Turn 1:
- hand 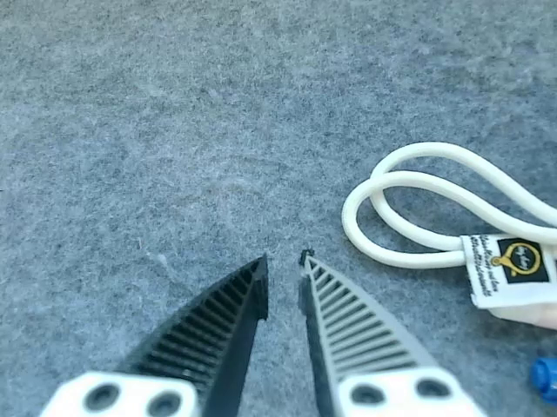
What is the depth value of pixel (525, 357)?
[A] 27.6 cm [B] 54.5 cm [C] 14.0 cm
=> C
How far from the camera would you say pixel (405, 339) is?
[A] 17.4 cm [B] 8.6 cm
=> B
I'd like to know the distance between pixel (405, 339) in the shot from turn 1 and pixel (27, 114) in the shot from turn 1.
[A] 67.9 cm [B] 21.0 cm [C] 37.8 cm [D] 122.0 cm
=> B
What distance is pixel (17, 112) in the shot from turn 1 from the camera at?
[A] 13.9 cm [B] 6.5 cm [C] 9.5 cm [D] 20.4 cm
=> D
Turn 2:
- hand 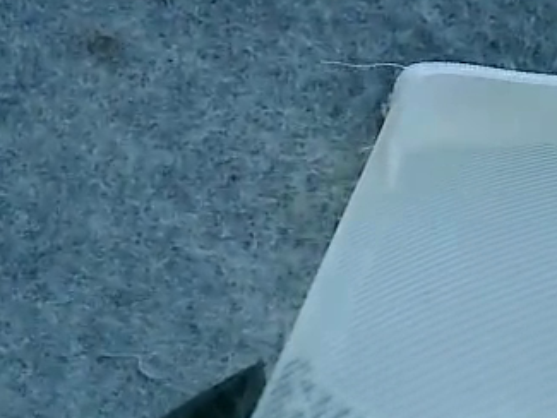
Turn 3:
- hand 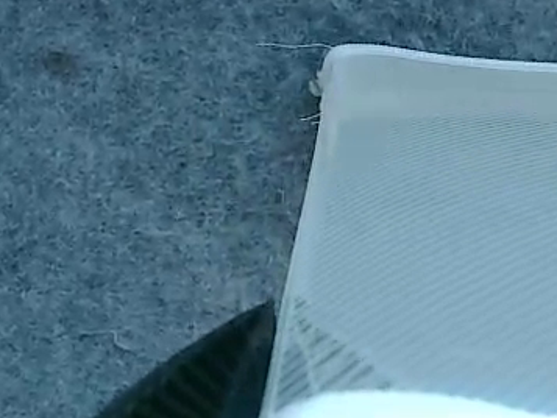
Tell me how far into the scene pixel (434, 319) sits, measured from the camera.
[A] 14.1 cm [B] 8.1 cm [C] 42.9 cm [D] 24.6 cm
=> D
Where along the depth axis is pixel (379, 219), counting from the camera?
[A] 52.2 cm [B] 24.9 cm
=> B
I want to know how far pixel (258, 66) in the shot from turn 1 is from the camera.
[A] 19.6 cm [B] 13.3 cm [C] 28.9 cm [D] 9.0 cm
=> A
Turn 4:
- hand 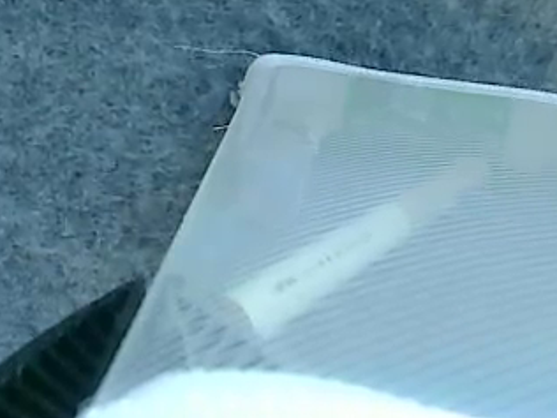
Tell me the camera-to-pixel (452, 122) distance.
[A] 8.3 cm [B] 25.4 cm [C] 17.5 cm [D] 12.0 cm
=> B
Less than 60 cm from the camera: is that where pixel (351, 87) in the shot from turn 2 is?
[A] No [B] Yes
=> B
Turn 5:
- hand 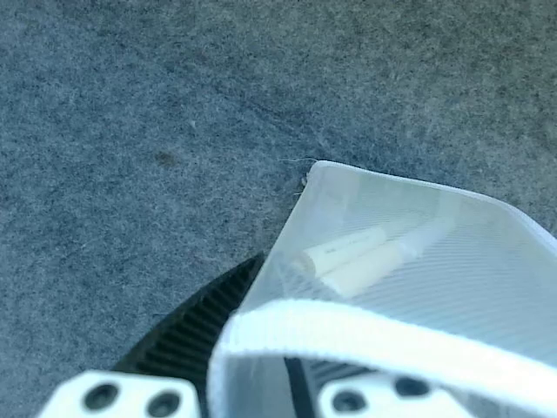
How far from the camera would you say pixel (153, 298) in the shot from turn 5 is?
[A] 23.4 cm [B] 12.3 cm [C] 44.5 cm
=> A
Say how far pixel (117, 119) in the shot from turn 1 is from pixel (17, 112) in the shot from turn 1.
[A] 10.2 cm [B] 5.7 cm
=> B
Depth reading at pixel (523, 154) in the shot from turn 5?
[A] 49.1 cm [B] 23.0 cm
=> B
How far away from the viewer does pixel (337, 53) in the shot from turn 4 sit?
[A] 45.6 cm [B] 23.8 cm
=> B
